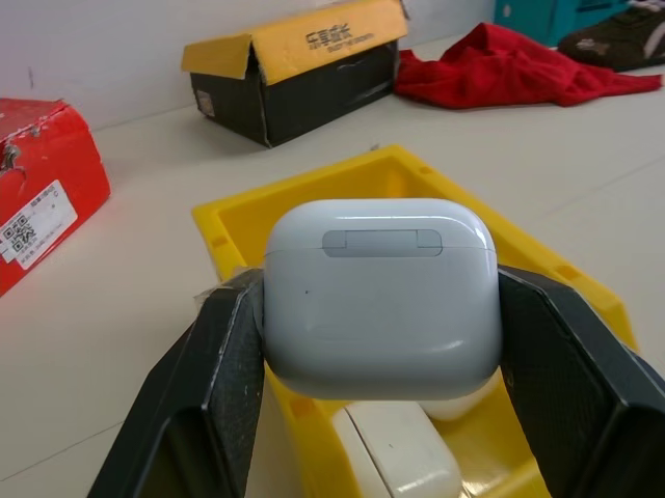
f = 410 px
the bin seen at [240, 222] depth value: 9 in
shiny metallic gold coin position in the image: Shiny metallic gold coin not visible
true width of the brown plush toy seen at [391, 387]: No brown plush toy visible
